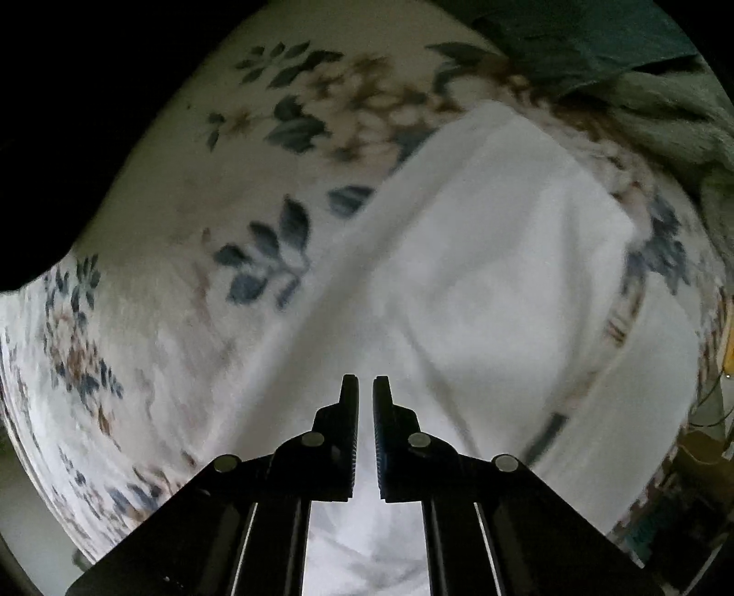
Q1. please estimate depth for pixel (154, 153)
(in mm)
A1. 173

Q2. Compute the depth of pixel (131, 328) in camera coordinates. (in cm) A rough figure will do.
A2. 18

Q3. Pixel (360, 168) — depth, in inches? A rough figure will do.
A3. 7

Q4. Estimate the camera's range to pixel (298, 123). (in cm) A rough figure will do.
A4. 17

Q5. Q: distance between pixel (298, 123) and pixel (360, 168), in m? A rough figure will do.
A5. 0.06

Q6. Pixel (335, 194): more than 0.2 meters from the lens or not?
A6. No

